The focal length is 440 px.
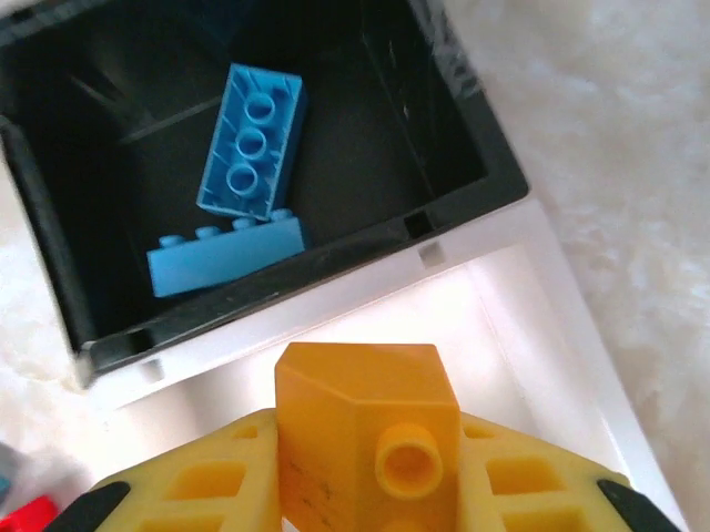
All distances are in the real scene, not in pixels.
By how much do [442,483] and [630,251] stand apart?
0.18m

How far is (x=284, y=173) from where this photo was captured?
19.0 centimetres

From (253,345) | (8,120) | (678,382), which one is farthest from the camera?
(678,382)

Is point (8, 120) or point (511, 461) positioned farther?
point (8, 120)

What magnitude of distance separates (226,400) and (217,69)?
15.5 centimetres

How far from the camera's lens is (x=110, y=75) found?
181 mm

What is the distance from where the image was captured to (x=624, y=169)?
20.3 centimetres

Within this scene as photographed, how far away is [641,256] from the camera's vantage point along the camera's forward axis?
0.654 feet

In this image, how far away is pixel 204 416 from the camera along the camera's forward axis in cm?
20.5

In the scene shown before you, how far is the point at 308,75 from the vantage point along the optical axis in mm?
211

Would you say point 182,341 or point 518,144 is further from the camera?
point 518,144

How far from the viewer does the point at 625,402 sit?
0.12 metres

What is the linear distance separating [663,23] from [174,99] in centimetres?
23.6

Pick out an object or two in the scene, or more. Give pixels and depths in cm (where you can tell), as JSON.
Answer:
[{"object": "orange-yellow lego", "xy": [356, 405], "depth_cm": 6.7}, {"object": "white bin", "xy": [521, 323]}, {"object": "black bin", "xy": [366, 101], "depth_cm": 20.8}]

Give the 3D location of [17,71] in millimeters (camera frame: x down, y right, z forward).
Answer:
(-73, -123, 158)

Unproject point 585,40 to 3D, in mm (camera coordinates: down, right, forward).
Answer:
(-111, 111, 208)

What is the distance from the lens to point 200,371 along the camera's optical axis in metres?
0.13

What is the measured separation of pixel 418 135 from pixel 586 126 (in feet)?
0.27
